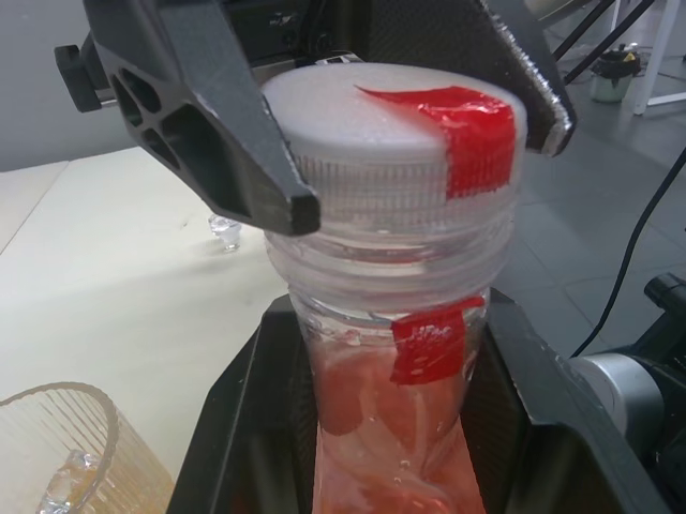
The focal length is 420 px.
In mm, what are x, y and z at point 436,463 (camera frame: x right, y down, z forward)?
(16, 35, 71)

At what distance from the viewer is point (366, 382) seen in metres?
0.06

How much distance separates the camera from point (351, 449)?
0.07 metres

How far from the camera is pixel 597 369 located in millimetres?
357

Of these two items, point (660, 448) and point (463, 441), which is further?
point (660, 448)

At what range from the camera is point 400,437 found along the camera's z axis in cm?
6.6

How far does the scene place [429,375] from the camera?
6.0 cm

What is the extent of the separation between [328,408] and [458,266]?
32 mm

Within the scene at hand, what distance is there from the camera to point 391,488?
7.2 centimetres

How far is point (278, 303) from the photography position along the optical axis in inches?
2.96

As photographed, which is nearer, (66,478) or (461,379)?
(461,379)

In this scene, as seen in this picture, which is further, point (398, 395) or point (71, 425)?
point (71, 425)

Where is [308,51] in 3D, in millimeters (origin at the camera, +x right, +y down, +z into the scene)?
(-9, -54, 113)

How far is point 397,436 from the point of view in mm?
66

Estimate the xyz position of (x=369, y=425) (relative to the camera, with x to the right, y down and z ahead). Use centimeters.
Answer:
(0.4, 2.7, 6.5)

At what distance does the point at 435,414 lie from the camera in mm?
65

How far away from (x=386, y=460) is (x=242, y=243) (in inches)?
12.96

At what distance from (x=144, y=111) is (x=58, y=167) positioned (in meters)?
0.64

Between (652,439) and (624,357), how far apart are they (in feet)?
0.23

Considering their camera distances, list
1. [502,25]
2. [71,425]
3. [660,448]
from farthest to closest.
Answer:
1. [660,448]
2. [71,425]
3. [502,25]

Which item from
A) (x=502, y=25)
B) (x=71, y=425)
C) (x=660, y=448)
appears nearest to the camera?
(x=502, y=25)
